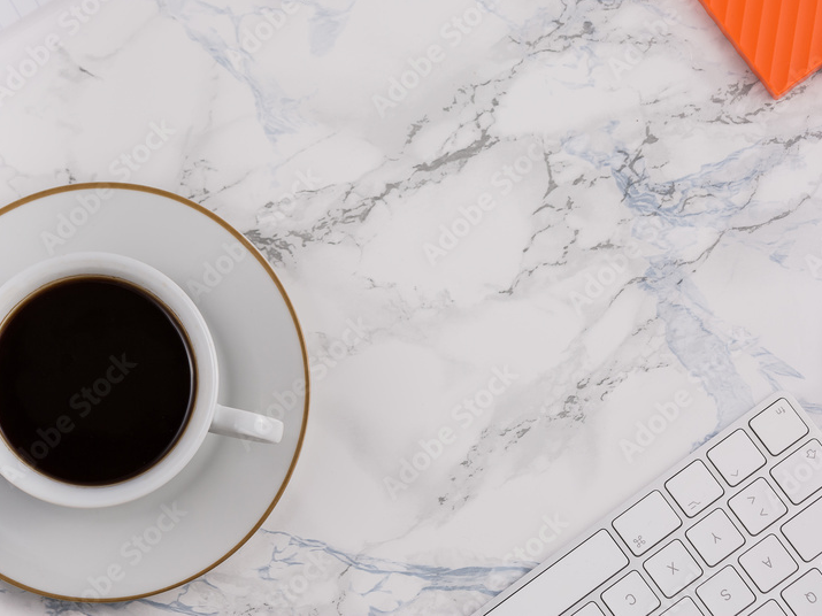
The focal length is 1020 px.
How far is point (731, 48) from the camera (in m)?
0.399
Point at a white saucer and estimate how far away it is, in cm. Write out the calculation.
Pixel: (164, 514)
Edge pixels: (6, 579), (206, 210)
Size in the image = √((206 − 6)² + (579 − 210)²) = 420 px
Real size ≈ 14.5 cm
Depth = focal length × real size ÷ size in the image = 1020 × 14.5 ÷ 420 = 35.2 cm
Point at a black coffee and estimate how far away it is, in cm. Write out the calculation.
Pixel: (90, 379)
Edge pixels: (69, 278), (113, 480)
Size in the image = √((113 − 69)² + (480 − 278)²) = 207 px
Real size ≈ 7.0 cm
Depth = focal length × real size ÷ size in the image = 1020 × 7.0 ÷ 207 = 34.5 cm
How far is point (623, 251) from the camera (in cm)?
39.2
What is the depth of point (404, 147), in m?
0.388
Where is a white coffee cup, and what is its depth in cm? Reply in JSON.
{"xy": [202, 382], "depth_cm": 32.8}
